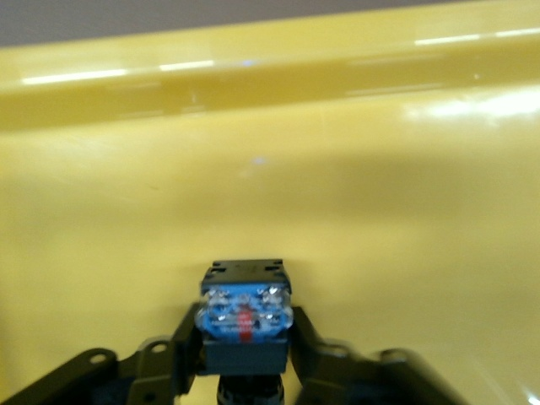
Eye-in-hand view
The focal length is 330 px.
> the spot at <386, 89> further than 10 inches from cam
No.
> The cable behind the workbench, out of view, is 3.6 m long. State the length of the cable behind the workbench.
The cable behind the workbench is 3.6 m long.
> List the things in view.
black gripper, blue and black object, yellow surface, grey background
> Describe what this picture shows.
A black gripper holds a small blue and black object with a red mark in front of a shiny yellow surface, with a strip of grey along the top.
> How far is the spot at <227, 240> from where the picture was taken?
Roughly 6.1 inches.
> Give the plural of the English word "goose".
geese
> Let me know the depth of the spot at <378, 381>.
Roughly 4.0 inches.
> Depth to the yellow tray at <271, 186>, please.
Roughly 5.9 inches.
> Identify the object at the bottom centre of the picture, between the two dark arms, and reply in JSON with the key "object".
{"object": "small blue and black part with a red mark"}
